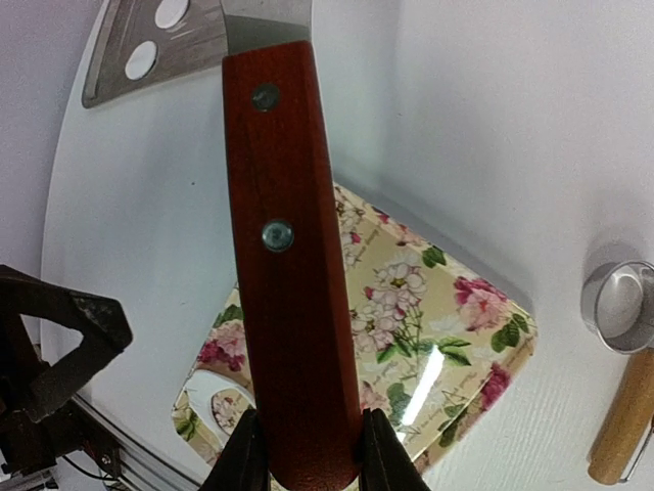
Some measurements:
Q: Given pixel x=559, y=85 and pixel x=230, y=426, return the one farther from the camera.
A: pixel x=230, y=426
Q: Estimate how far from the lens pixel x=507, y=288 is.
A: ~8.7 in
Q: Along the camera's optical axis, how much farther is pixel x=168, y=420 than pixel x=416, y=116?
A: ~3.7 in
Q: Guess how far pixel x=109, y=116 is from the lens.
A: ~15.3 in
